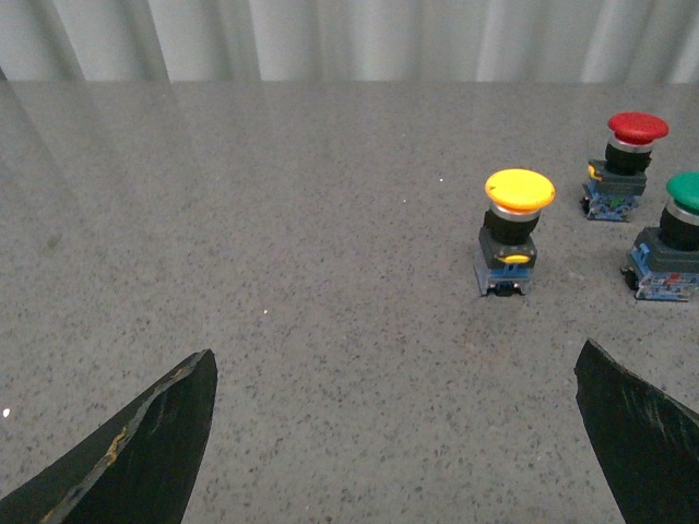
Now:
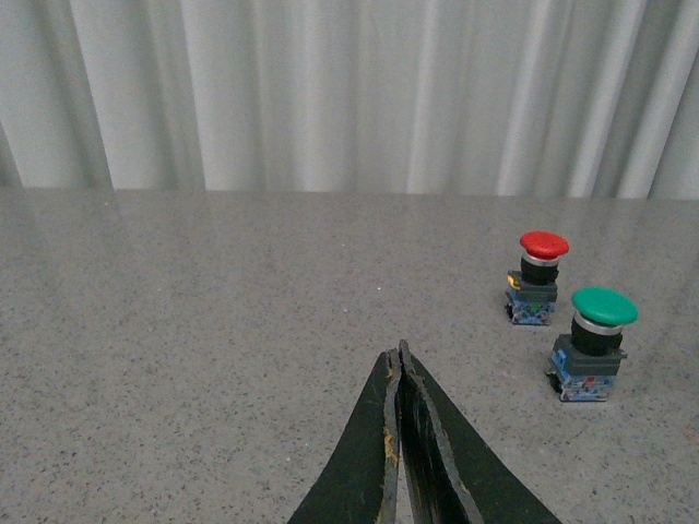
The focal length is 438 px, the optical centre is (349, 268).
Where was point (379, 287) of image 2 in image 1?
[442, 179]
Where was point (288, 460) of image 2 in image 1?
[344, 338]
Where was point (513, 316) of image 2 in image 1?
[590, 210]
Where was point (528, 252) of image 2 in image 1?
[616, 137]
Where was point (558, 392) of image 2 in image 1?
[634, 290]
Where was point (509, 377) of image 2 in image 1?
[579, 272]
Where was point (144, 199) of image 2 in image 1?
[200, 90]
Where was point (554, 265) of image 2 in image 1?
[646, 152]
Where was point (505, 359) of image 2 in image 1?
[575, 254]
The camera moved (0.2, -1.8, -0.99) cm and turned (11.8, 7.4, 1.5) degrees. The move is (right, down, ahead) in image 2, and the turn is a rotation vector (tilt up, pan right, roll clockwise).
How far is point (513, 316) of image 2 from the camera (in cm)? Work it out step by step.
In image 1: (590, 210)
Lens distortion: small
Corrected for the turn = (590, 210) rotated by (-11.8, -7.4, -1.5) degrees = (519, 296)
Disparity in y = 296 - 316 = -20 px
Pixels from centre = 296 - 268 = 28 px
Depth = (focal length * move down - pixels from centre * move ahead) / disparity = (438 * (-1.8) - 28 * (-0.99)) / (-20) = (-788.4 - (-27.72)) / (-20) = -760.68 / (-20) = 38.0 cm
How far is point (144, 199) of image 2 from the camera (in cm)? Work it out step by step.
In image 1: (200, 90)
Lens distortion: small
Corrected for the turn = (200, 90) rotated by (-11.8, -7.4, -1.5) degrees = (141, 186)
Disparity in y = 186 - 199 = -13 px
Pixels from centre = 186 - 268 = -82 px
Depth = (focal length * move down - pixels from centre * move ahead) / disparity = (438 * (-1.8) - (-82) * (-0.99)) / (-13) = (-788.4 - 81.18) / (-13) = -869.58 / (-13) = 66.9 cm
